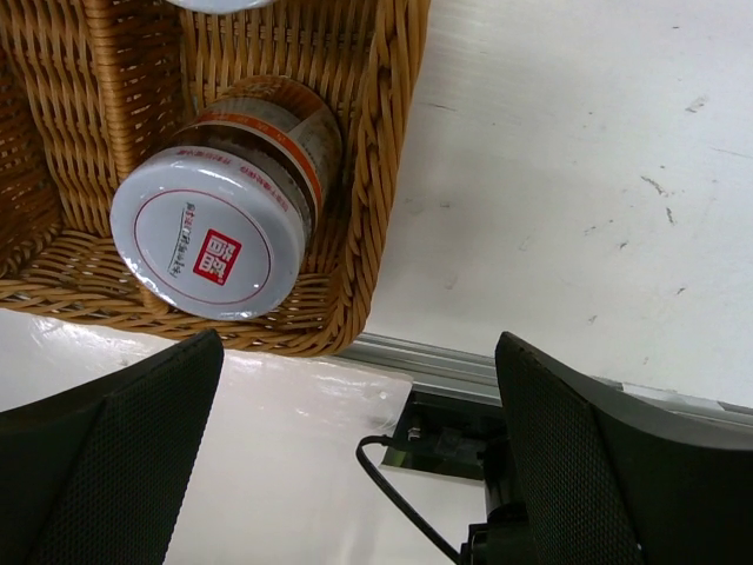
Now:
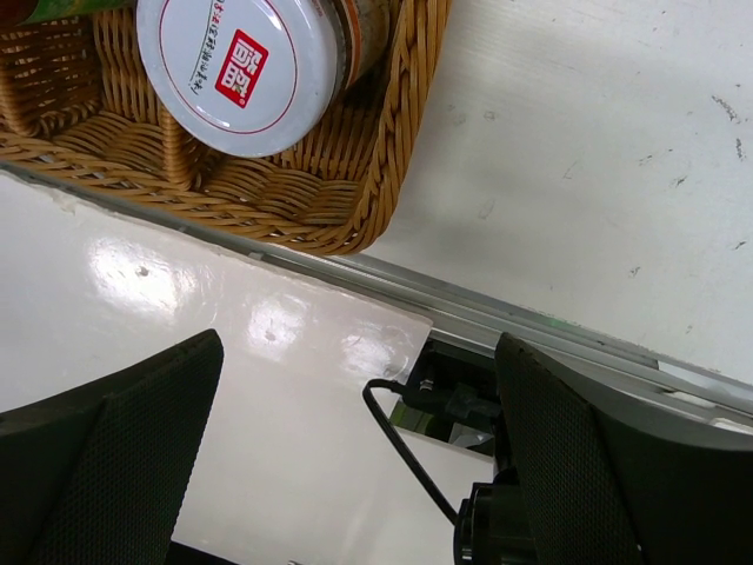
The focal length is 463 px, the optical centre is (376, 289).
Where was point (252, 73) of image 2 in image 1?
[227, 260]
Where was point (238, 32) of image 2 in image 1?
[210, 231]
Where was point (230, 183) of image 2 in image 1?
hidden
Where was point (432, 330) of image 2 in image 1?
[413, 384]
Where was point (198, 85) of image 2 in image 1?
[176, 270]
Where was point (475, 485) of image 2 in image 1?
[471, 529]
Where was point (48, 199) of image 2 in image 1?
hidden
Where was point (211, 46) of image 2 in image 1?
[185, 241]
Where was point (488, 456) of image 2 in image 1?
[479, 480]
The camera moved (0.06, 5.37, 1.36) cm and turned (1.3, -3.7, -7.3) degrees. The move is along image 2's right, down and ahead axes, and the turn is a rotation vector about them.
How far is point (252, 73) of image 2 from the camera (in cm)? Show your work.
Same point in image 1: (227, 260)
Lens distortion: small
Corrected for the turn = (227, 260) rotated by (-1.3, 3.7, 7.3) degrees = (264, 254)
Shift in y = 254 - 73 = 181 px
Pixels from centre = 254 - 289 = -35 px
Depth = (focal length * move down - pixels from centre * move ahead) / shift = (463 * 5.37 - (-35) * 1.36) / 181 = (2486.31 - (-47.6)) / 181 = 2533.91 / 181 = 14.0 cm
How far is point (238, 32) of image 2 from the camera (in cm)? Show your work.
Same point in image 1: (210, 231)
Lens distortion: small
Corrected for the turn = (210, 231) rotated by (-1.3, 3.7, 7.3) degrees = (251, 224)
Shift in y = 224 - 32 = 192 px
Pixels from centre = 224 - 289 = -65 px
Depth = (focal length * move down - pixels from centre * move ahead) / shift = (463 * 5.37 - (-65) * 1.36) / 192 = (2486.31 - (-88.4)) / 192 = 2574.71 / 192 = 13.4 cm
